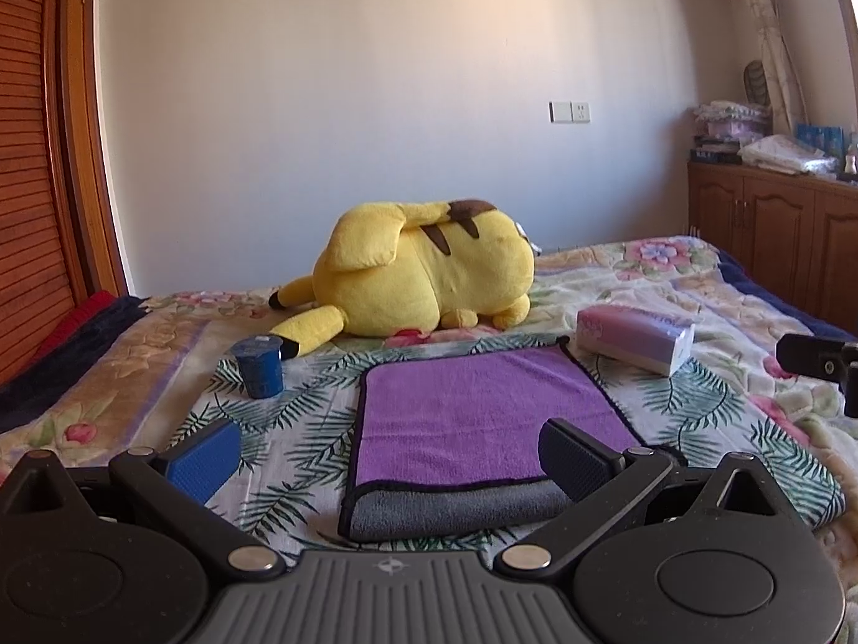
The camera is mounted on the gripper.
Which way sideways should the small blue cup move so that it sits halfway across the photo horizontally?
Right

Reply with right or left: which side of the small blue cup is the towel at 481,412 on in the image?
Right

Relative to the camera, is the yellow plush toy closer or farther than the towel at 481,412?
Farther

To bring the yellow plush toy to the small blue cup, should the robot move it toward the left or the right side of the image?
Left

On the screen, to get to the towel at 481,412, which vertical direction does the yellow plush toy need to take?
Down

Is the small blue cup narrower than a width of 4 cm? Reply YES or NO.
NO

